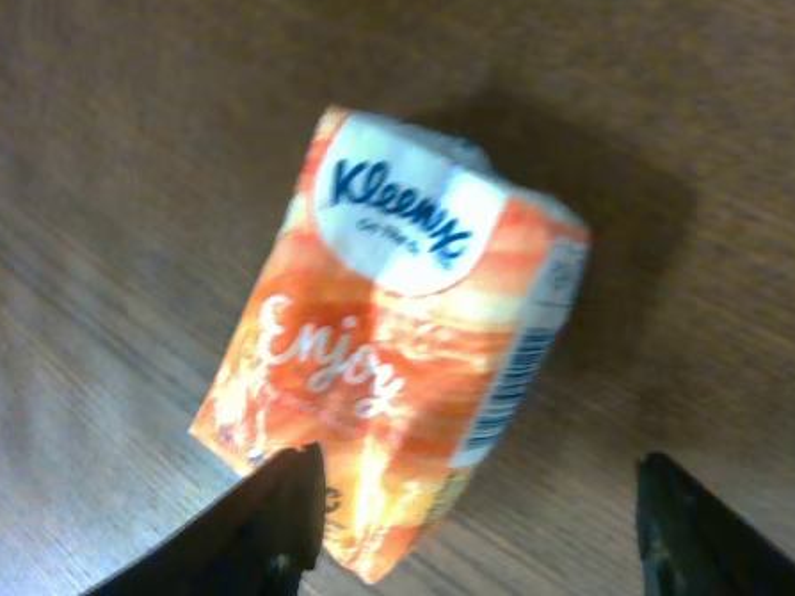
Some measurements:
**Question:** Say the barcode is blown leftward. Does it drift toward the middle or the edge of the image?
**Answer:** The middle

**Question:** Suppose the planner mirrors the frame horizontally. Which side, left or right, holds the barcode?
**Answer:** Left

